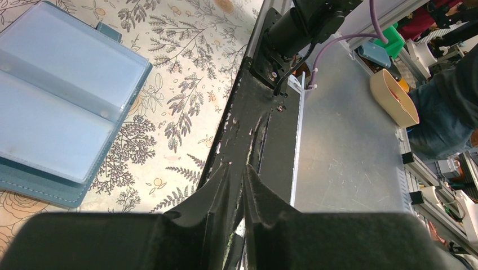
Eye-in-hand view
Suppose you trimmed away the right half of the picture. Would most of the blue card holder at pixel (70,89) remain?
yes

If the blue card holder at pixel (70,89) were knocked straight sideways toward the farther of the photo's left and right edges, which edge would it head for, right or left?
right

